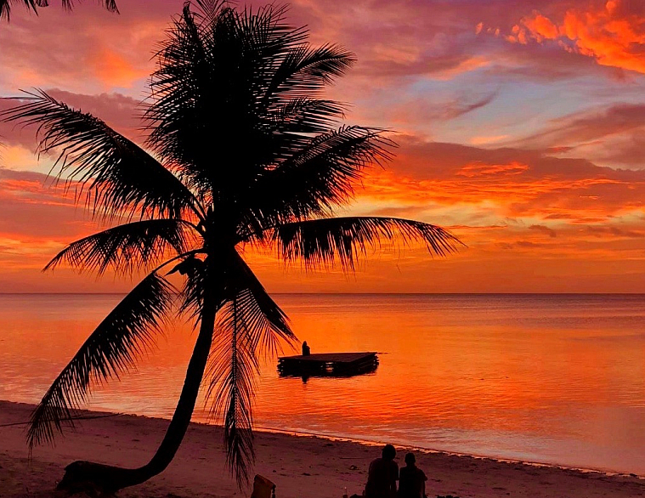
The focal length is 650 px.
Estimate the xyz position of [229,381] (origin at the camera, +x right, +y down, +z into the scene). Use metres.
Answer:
(-1.31, 1.87, 9.01)

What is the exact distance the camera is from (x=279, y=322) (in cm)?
930

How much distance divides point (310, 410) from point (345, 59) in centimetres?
2222

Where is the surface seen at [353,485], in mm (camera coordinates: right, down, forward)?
(666, 5188, 14131)

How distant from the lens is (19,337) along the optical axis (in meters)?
71.5

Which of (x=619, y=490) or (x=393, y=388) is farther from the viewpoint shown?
(x=393, y=388)

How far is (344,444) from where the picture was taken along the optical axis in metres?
20.2

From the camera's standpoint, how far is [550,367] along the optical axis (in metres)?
50.0

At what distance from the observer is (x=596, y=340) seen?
77.0 meters

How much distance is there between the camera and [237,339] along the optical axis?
908 cm

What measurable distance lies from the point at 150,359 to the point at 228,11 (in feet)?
149

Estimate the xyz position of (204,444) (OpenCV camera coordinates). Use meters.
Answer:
(-3.47, 5.73, 18.75)

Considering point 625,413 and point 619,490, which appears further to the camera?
point 625,413

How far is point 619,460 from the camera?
21.1 meters

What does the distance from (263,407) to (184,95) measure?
23.3 meters

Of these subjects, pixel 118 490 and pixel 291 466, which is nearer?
pixel 118 490

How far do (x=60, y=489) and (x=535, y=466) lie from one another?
13.6 m

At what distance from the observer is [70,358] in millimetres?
50865

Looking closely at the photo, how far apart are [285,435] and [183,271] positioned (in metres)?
13.6

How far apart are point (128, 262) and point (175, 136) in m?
1.97

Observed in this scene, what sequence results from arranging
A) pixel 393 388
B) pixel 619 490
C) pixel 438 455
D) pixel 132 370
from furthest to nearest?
pixel 132 370
pixel 393 388
pixel 438 455
pixel 619 490

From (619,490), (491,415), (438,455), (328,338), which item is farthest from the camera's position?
(328,338)

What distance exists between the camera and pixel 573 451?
22.5 meters
